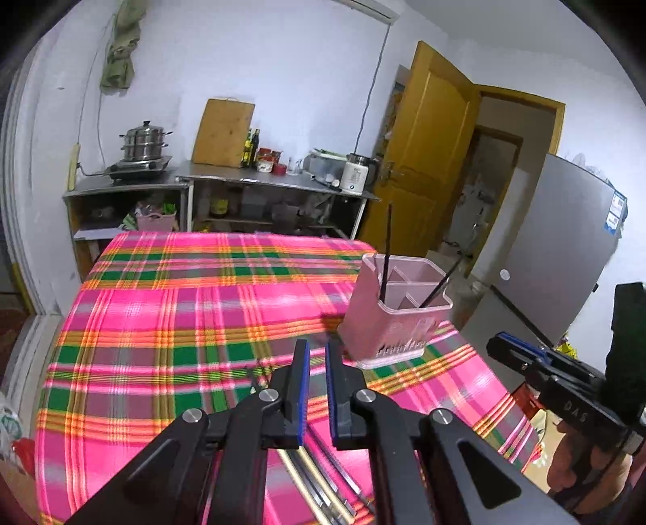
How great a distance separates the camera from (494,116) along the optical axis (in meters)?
2.066

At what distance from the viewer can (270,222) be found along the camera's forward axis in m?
1.594

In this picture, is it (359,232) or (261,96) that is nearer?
(261,96)

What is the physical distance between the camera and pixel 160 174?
3.312 feet

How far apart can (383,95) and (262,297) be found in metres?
1.889

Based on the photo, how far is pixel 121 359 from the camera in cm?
24.1

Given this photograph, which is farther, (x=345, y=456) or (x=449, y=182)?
(x=449, y=182)

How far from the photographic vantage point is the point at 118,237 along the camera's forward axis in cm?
47.0

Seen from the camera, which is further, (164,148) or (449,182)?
(449,182)

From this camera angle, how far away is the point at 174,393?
9.39 inches

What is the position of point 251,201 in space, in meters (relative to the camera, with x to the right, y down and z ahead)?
(-0.450, -0.530, 1.520)

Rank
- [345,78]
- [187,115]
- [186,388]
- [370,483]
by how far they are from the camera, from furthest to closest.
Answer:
[345,78]
[187,115]
[186,388]
[370,483]

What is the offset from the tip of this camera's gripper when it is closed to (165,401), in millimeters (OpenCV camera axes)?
(-182, 105, 96)

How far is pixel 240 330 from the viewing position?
35.8 cm

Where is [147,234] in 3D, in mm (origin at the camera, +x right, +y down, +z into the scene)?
(-443, -122, 515)

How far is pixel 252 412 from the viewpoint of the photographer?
7.0 cm

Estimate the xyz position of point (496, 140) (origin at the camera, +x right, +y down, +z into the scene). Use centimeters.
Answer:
(245.8, -197.5, 237.4)

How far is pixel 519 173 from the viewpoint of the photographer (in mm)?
1976

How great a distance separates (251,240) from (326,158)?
1081 millimetres

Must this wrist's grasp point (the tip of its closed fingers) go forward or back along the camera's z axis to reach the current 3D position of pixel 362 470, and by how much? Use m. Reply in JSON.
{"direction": "forward", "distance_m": 0.088}

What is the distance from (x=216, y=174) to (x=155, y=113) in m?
0.705

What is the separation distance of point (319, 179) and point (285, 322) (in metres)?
1.335

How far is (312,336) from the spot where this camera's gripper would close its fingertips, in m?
0.261

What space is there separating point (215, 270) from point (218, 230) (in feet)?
4.028

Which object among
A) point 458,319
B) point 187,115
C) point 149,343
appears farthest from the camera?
point 458,319

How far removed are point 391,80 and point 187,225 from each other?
1799 mm

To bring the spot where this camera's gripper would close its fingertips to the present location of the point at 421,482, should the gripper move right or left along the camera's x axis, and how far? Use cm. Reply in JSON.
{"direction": "right", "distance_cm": 2.5}
